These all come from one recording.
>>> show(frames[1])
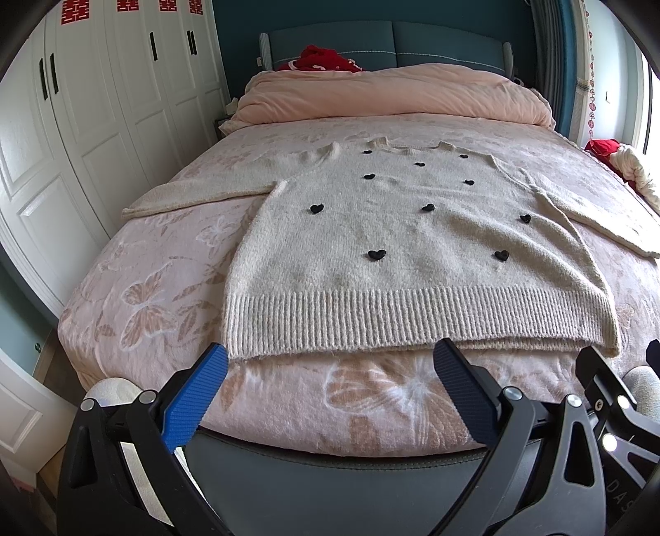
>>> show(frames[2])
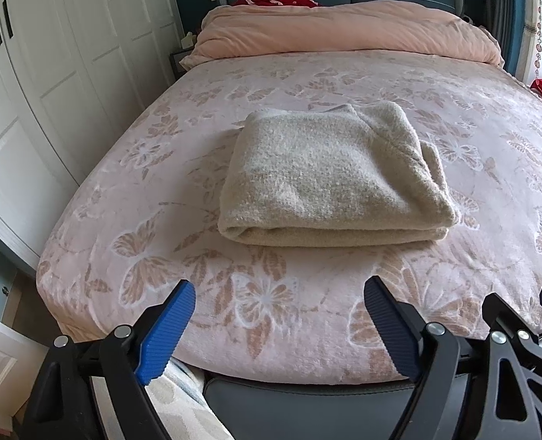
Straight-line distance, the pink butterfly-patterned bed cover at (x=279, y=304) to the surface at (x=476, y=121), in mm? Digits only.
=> 587
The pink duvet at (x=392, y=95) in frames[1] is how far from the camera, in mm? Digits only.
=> 812
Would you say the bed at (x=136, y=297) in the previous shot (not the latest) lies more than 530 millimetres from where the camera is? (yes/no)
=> no
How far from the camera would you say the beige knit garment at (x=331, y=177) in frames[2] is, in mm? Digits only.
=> 230
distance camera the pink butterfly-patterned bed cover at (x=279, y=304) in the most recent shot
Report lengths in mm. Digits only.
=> 220
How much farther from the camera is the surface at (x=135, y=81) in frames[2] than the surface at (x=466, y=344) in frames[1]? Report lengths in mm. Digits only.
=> 954
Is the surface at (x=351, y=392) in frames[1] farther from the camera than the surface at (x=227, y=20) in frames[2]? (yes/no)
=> no
